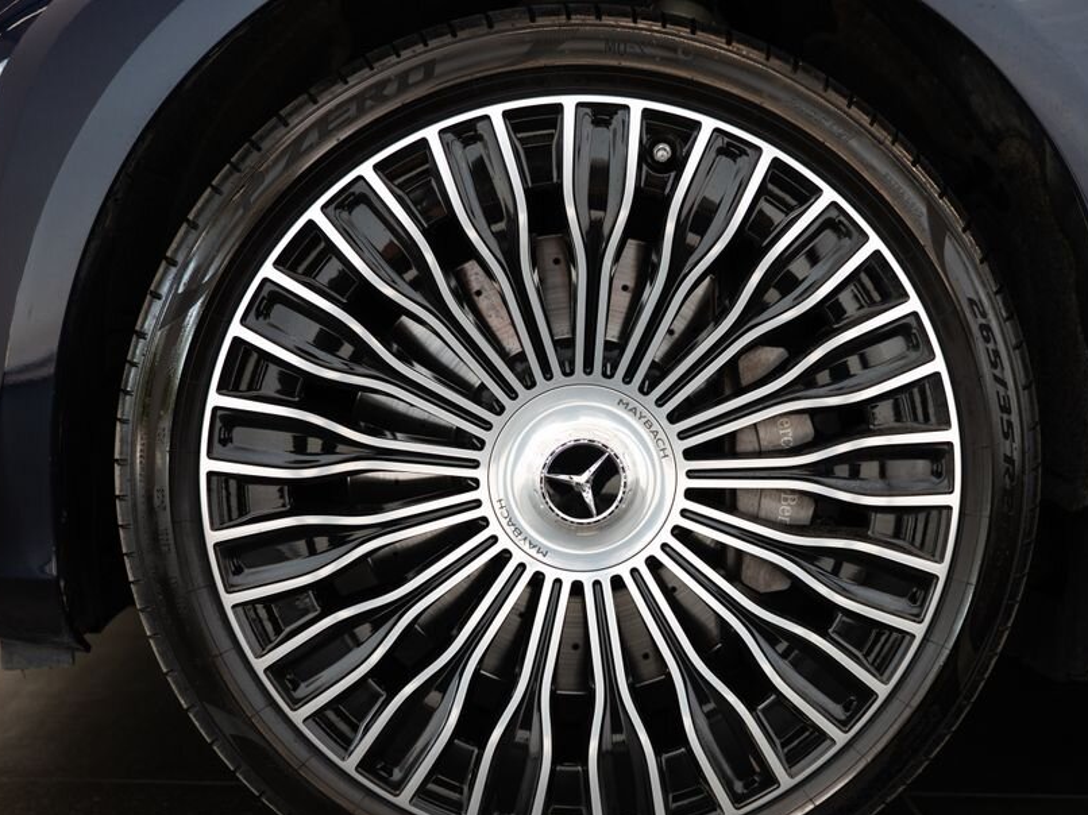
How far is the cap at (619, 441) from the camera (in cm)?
97.1
